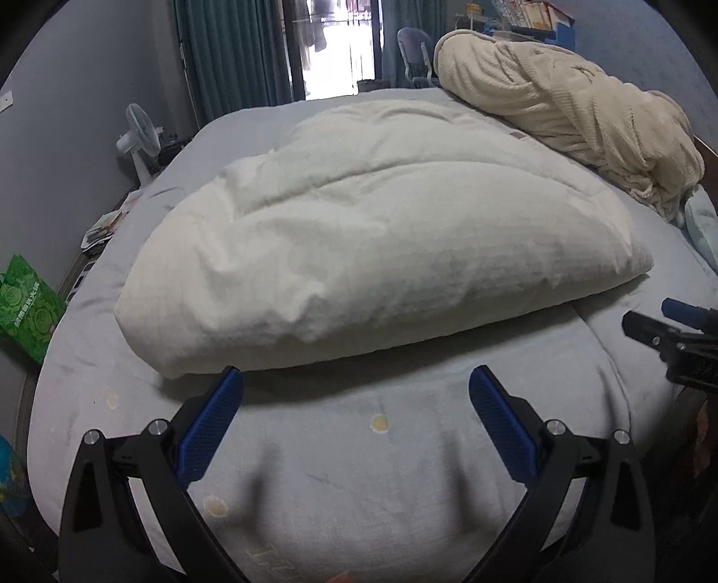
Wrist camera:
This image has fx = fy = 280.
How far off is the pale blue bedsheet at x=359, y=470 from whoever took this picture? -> 5.4 in
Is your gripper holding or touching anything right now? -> No, the jaws are open with nothing between them.
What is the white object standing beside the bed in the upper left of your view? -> An electric fan
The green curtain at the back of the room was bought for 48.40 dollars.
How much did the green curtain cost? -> 48.40 dollars
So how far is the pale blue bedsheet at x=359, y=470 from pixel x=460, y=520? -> 2.7 in
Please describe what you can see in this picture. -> A folded white quilt lies on a bed with a pale sheet, with a bunched cream blanket behind it, a fan to the left and curtains at the back of the room.
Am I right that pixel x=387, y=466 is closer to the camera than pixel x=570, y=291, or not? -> yes
